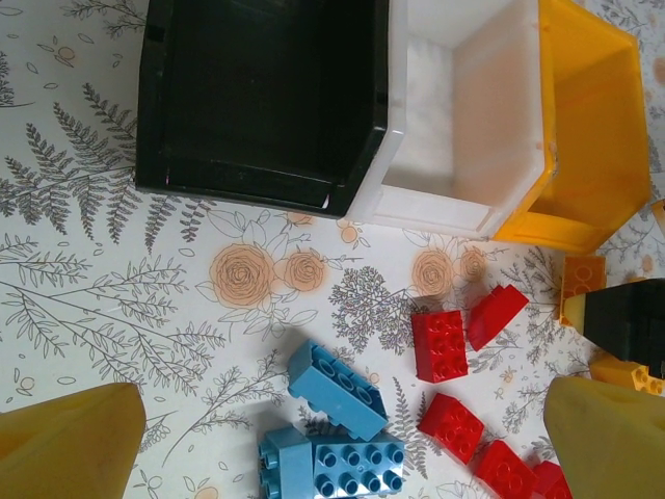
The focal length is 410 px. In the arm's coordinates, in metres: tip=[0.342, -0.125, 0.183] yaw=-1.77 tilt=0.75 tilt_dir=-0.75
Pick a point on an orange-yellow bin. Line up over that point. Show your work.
Orange-yellow bin: pixel (592, 186)
Where the gripper would land: (222, 351)
Error right in the image ≈ 0.304 m
Error up in the image ≈ 0.128 m
Image right, in the arm's axes = (cos(yaw), sin(yaw)) = (cos(-1.77), sin(-1.77)) = (-0.198, -0.980)
Image up, in the arm's axes = (-sin(yaw), cos(yaw)) = (0.980, -0.198)
Move = error right · image right + error up · image up = 0.304 · (-0.198, -0.980) + 0.128 · (0.980, -0.198) = (0.065, -0.323) m
Goal = tip + move = (0.342, -0.125) + (0.065, -0.323) = (0.407, -0.448) m
Distance to move = √(0.065² + (-0.323)²) = 0.329 m
Lined up to begin with (within 0.02 m)? 0.329 ≥ 0.02, so no
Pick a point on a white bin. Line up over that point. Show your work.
White bin: pixel (468, 161)
Where the gripper would land: (222, 351)
Error right in the image ≈ 0.181 m
Error up in the image ≈ 0.140 m
Image right, in the arm's axes = (cos(yaw), sin(yaw)) = (cos(-1.77), sin(-1.77)) = (-0.198, -0.980)
Image up, in the arm's axes = (-sin(yaw), cos(yaw)) = (0.980, -0.198)
Move = error right · image right + error up · image up = 0.181 · (-0.198, -0.980) + 0.140 · (0.980, -0.198) = (0.101, -0.205) m
Goal = tip + move = (0.342, -0.125) + (0.101, -0.205) = (0.443, -0.330) m
Distance to move = √(0.101² + (-0.205)²) = 0.229 m
Lined up to begin with (within 0.02 m)? 0.229 ≥ 0.02, so no
